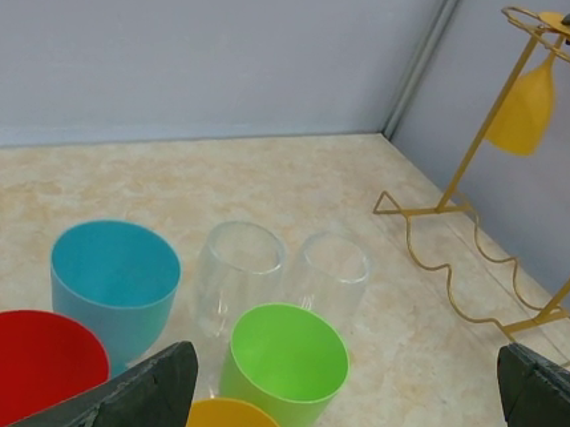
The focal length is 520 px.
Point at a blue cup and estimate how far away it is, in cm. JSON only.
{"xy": [114, 269], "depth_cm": 39.2}
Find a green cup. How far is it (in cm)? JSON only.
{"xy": [286, 367], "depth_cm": 40.6}
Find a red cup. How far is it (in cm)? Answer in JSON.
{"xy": [8, 365], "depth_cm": 30.3}
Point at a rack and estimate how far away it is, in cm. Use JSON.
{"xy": [545, 25], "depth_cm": 63.1}
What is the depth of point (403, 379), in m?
0.597
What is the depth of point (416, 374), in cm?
61.1
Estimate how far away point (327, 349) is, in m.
0.378
